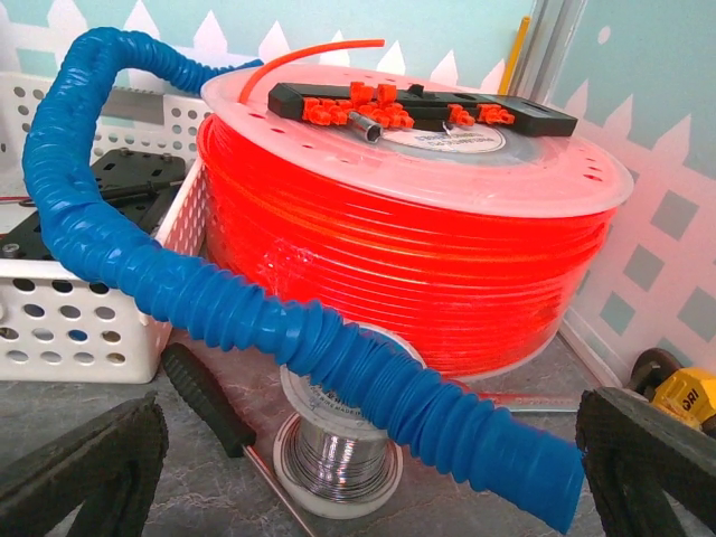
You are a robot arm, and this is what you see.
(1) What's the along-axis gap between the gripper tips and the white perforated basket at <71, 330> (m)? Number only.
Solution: 0.092
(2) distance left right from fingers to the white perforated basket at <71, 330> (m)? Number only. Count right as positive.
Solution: -0.134
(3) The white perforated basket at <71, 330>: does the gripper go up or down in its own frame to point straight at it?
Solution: down
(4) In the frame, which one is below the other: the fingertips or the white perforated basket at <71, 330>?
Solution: the fingertips
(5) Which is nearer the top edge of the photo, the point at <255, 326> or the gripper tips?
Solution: the point at <255, 326>
